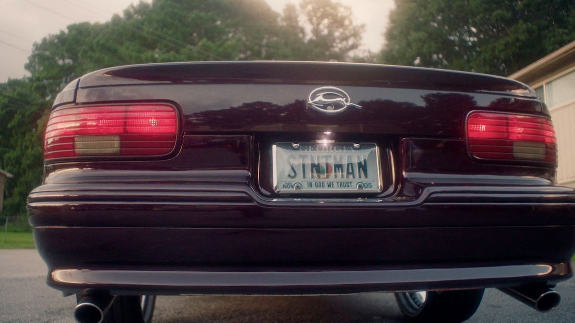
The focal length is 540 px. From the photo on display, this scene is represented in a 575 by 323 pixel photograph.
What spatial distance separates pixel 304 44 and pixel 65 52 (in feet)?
55.5

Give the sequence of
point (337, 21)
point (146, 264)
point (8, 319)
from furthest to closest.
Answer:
1. point (337, 21)
2. point (8, 319)
3. point (146, 264)

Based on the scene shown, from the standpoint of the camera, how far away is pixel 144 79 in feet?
7.02

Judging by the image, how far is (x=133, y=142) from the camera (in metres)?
2.08

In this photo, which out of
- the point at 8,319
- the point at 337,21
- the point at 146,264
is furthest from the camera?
the point at 337,21

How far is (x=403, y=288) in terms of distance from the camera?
1.93 m

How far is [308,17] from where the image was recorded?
43662 millimetres

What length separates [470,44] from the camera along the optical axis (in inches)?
1214

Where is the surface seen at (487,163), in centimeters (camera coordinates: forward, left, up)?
(216, -80, -1)

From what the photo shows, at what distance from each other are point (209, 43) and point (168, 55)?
2638 millimetres

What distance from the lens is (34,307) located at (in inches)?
153

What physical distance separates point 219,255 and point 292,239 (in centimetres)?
26

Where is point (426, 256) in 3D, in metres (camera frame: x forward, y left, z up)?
(1.97, -0.51, -0.35)

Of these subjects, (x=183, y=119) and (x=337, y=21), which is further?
(x=337, y=21)

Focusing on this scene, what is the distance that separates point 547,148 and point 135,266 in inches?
68.5

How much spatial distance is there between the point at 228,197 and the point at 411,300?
192 centimetres

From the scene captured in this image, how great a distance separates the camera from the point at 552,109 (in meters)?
14.2

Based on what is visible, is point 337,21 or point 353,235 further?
point 337,21

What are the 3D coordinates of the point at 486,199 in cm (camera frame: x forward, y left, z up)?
(202, -74, -14)

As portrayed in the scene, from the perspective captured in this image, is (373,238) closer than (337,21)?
Yes

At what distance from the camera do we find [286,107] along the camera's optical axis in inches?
82.3

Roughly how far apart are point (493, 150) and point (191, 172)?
3.94 ft

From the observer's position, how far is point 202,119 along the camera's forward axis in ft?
6.86
